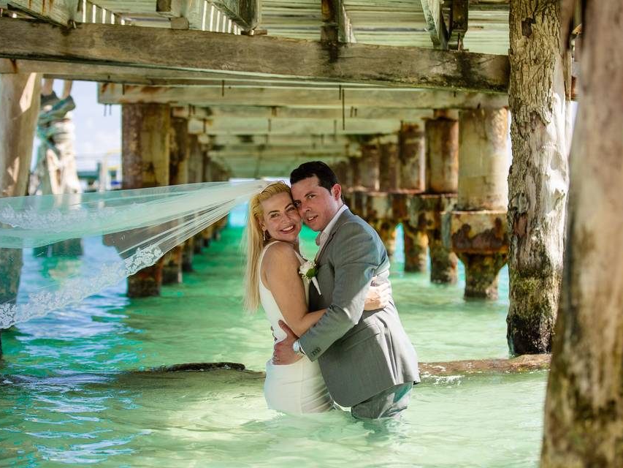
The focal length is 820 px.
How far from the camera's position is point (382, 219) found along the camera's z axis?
1626 centimetres

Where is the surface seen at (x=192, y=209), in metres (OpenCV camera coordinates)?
(-0.83, -0.17, 5.70)

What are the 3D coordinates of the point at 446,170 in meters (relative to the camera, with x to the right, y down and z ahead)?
(2.24, -1.06, 13.62)

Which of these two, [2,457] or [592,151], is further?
[2,457]

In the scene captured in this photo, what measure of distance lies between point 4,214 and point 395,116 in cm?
992

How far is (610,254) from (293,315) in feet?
6.86

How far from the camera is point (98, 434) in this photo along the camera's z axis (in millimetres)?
5019

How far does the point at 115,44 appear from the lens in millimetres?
6669

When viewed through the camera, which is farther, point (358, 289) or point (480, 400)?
point (480, 400)

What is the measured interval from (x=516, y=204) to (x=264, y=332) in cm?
364

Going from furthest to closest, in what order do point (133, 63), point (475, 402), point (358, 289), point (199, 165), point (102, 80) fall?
point (199, 165) → point (102, 80) → point (133, 63) → point (475, 402) → point (358, 289)

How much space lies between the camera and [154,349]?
8.42m

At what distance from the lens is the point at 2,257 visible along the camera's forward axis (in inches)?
245

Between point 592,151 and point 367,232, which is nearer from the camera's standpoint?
point 592,151

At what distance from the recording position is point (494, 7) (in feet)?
27.7

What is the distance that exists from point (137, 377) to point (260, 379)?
96 centimetres

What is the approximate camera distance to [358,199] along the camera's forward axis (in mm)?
17976

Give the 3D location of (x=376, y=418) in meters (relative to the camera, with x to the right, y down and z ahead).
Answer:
(0.36, 1.04, 4.61)

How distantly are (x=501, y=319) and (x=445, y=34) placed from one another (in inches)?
146

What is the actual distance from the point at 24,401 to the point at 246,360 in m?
2.51

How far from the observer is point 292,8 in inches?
325

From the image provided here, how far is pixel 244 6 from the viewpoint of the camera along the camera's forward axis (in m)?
7.02

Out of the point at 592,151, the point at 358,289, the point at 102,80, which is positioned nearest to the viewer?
the point at 592,151
